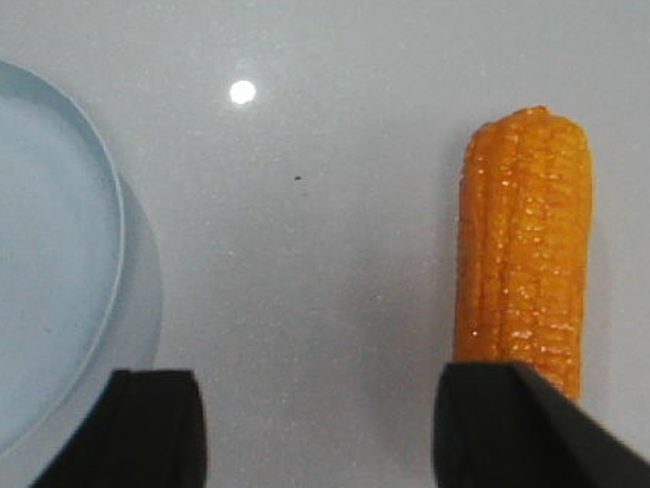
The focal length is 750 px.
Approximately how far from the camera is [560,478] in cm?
8.8

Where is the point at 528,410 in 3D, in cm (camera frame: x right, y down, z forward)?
(2.6, 2.2, 10.0)

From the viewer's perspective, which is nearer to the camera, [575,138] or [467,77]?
[575,138]

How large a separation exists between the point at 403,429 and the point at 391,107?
128mm

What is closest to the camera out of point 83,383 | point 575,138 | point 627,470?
point 627,470

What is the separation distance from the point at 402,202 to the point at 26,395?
16.2 centimetres

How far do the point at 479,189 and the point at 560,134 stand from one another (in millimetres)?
32

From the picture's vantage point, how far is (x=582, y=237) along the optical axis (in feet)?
0.818

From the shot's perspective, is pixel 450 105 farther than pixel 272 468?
Yes

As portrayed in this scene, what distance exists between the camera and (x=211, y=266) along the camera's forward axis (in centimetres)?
29.5

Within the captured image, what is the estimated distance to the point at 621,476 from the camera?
82 mm

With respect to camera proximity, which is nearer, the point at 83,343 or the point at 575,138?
the point at 575,138

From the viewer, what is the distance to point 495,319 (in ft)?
0.791

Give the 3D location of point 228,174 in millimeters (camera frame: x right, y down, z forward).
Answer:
(-40, -29, 307)

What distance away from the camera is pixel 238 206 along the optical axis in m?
0.302

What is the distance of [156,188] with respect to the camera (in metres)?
0.308

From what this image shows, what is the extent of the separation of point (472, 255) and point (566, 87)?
0.097 metres

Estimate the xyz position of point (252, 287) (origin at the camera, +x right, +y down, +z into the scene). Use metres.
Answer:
(-0.028, 0.017, 0.291)

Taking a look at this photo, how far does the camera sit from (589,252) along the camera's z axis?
0.927ft

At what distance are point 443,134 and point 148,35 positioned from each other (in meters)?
0.138

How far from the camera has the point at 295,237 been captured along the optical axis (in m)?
0.296

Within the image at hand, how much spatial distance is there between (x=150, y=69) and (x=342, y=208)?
0.108 m

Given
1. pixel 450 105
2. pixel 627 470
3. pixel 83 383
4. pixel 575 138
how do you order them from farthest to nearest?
pixel 450 105 → pixel 83 383 → pixel 575 138 → pixel 627 470
